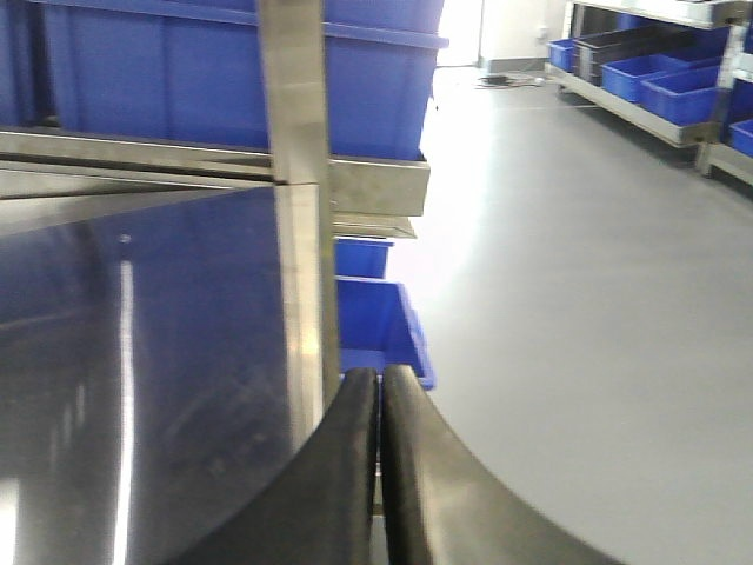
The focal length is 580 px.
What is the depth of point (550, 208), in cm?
263.0
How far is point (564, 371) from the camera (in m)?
1.611
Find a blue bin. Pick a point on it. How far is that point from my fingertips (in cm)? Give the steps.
Where the fingertips would meet: at (377, 409), depth ≈ 12.0 cm
Blue bin: at (684, 97), depth ≈ 287.3 cm
Ahead = object depth - fingertip depth = 287.3 - 12.0 = 275.3 cm
Right of the fingertips ≈ 149.9 cm
Down from the fingertips ≈ -84.3 cm
Straight-line distance = √(ahead² + right² + down²) = √(275.3² + 149.9² + (-84.3)²) = 324.6 cm
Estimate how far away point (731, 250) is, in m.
2.232
